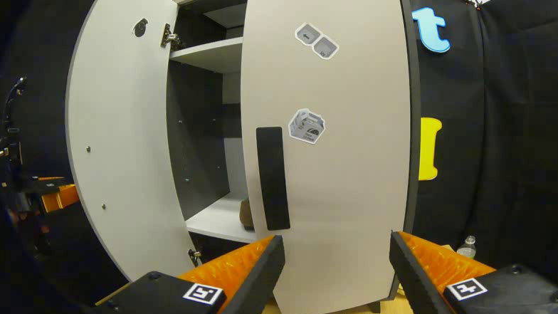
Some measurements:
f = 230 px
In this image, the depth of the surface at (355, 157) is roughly thirty-four centimetres.
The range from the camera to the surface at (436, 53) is seventy-eight centimetres.
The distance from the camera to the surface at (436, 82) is eighty-two centimetres.
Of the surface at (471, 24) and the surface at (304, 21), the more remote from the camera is the surface at (471, 24).
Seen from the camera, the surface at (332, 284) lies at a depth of forty-one centimetres.
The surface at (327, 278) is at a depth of forty centimetres.
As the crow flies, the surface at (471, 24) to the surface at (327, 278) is one hundred forty-four centimetres.
